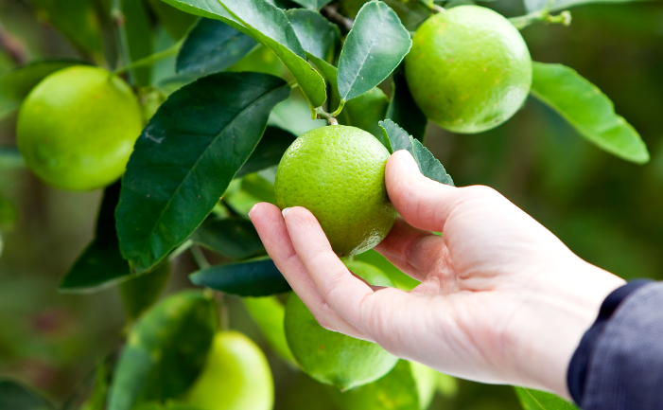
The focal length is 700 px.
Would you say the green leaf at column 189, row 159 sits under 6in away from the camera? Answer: no
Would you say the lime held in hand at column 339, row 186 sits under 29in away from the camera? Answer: yes
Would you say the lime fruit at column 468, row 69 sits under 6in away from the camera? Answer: no
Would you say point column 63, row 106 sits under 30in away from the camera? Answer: yes
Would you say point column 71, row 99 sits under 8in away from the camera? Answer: no
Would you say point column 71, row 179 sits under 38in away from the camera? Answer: yes
